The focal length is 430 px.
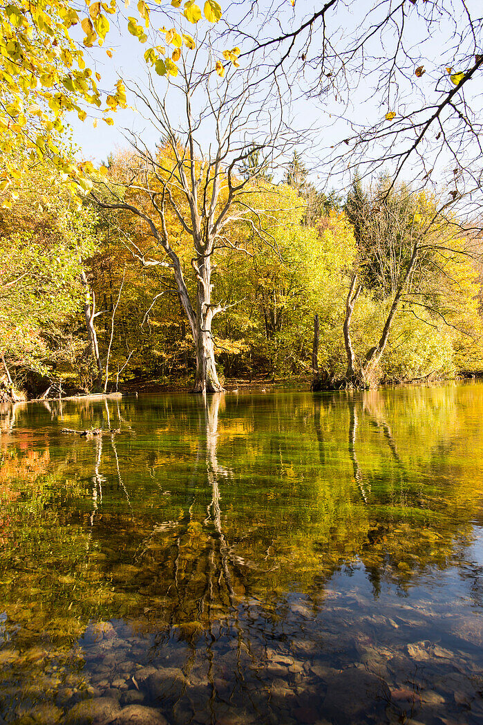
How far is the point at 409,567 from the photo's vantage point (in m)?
2.12

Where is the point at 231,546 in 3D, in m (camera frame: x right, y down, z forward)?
(-0.05, 1.02, 2.37)

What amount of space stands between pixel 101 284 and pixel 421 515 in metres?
27.8

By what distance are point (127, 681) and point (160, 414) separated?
30.2 ft

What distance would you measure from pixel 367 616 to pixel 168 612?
816 millimetres

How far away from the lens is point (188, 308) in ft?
63.0

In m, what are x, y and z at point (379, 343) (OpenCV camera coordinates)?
(5.58, -0.77, 17.31)

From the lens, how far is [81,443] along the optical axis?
20.6ft

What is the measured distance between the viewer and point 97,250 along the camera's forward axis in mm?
16819

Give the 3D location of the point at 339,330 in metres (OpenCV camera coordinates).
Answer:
(4.49, -1.47, 19.60)

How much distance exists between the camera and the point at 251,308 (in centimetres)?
2633

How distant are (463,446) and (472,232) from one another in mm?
2402

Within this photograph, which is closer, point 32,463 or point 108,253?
point 32,463

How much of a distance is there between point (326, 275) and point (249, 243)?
5.20 m

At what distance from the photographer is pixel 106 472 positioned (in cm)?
428

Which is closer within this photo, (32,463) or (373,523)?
(373,523)

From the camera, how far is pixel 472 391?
15.3 metres

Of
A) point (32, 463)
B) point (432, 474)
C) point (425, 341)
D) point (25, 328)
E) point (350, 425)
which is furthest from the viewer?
point (425, 341)

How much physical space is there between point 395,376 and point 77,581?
20.2m

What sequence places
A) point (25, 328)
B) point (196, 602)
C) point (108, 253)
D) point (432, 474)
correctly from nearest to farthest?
point (196, 602), point (432, 474), point (25, 328), point (108, 253)

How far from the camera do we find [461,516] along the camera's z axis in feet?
9.07

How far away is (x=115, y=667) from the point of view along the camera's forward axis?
1.47m

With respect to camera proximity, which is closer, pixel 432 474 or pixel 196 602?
pixel 196 602
